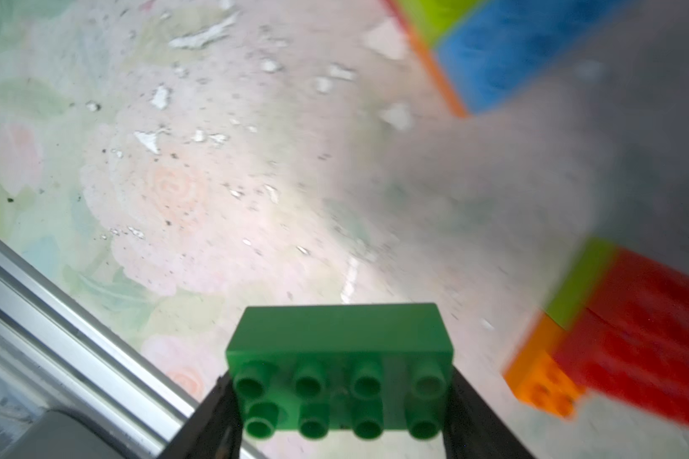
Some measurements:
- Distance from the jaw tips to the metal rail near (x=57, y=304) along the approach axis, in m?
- 0.083 m
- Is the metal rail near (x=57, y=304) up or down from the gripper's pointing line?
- down
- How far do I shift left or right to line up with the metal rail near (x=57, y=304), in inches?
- left: 7.5 in
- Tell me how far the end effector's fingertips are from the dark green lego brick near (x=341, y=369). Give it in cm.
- 2.3 cm
